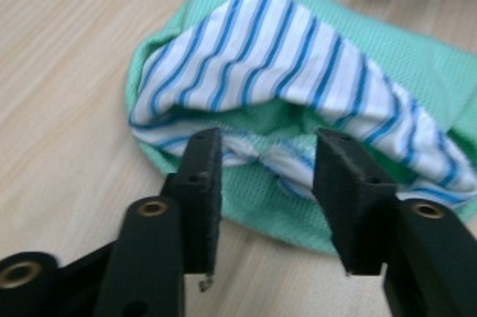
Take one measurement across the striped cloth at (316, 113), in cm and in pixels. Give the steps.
True size ≈ 7.3 cm
Endpoints: (289, 194), (342, 37)
Size in pixels = √((342 − 289)² + (194 − 37)²) = 166 px
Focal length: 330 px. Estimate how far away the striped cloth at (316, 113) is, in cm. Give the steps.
Distance from the camera = focal length × true size ÷ size in pixels = 330 × 7.3 ÷ 166 = 14.5 cm
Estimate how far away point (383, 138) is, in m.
0.110
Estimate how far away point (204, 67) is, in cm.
14.8
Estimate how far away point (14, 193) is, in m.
0.150
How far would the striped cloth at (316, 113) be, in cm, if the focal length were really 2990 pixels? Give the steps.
Distance from the camera = focal length × true size ÷ size in pixels = 2990 × 7.3 ÷ 166 = 131.5 cm
